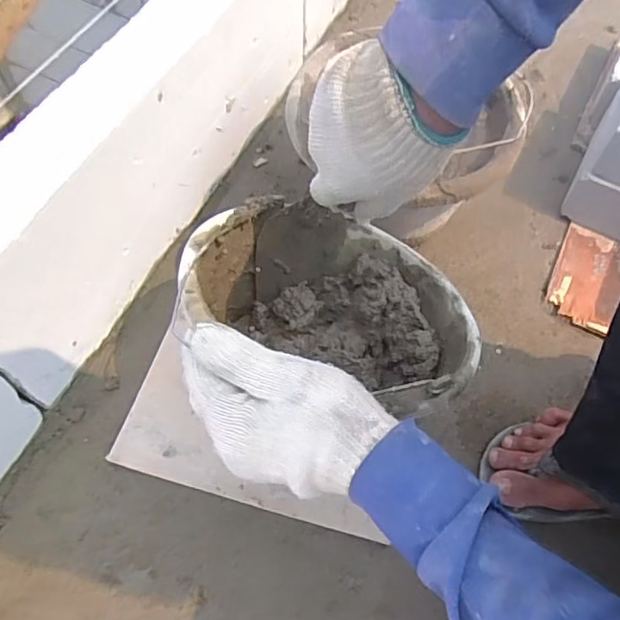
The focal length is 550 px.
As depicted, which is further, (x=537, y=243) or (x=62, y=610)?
(x=537, y=243)

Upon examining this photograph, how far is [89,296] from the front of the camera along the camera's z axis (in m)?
0.562

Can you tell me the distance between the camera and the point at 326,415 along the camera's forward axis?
31.6 cm

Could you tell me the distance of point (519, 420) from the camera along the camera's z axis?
589 mm

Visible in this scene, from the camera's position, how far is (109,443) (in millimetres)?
578

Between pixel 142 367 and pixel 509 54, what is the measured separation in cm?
48.4

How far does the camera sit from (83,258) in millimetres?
542

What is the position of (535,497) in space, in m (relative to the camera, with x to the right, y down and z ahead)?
(0.225, 0.187, 0.528)

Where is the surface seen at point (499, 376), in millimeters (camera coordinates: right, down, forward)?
(221, 78, 624)

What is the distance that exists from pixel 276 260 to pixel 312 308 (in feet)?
0.186

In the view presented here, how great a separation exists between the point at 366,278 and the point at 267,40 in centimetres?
34.8

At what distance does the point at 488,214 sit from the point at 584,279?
14.9 cm

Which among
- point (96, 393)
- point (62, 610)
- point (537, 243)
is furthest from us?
point (537, 243)

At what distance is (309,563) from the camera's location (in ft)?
1.703

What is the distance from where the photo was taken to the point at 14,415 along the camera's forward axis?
0.522 metres

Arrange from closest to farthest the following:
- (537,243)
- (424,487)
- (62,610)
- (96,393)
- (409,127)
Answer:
(424,487), (409,127), (62,610), (96,393), (537,243)

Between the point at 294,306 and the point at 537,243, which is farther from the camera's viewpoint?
the point at 537,243

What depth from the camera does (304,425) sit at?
0.315 metres

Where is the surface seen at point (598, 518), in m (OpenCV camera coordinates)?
(0.287, 0.209, 0.523)

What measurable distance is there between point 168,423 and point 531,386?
40.5 centimetres

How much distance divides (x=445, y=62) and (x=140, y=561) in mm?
494

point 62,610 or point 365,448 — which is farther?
point 62,610

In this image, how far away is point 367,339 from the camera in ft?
1.659
